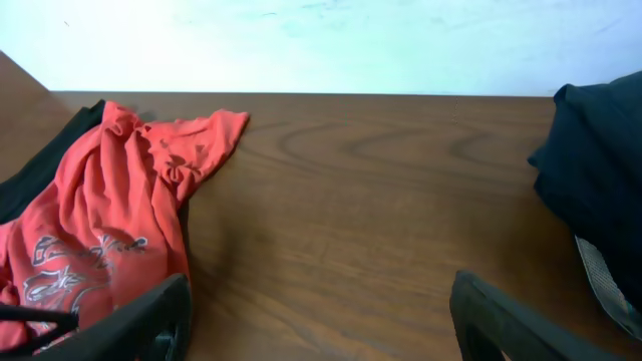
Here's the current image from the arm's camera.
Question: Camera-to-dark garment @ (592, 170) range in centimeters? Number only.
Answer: 25.0

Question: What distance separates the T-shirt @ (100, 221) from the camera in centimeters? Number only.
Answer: 48.5

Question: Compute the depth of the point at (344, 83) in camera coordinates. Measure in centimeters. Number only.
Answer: 49.4

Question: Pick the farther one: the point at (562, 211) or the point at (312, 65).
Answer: point at (312, 65)

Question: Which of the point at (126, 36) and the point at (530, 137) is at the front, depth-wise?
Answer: point at (530, 137)

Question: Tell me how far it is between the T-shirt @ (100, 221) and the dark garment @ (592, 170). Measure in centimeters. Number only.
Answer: 59.2

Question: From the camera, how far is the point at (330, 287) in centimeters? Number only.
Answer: 34.2

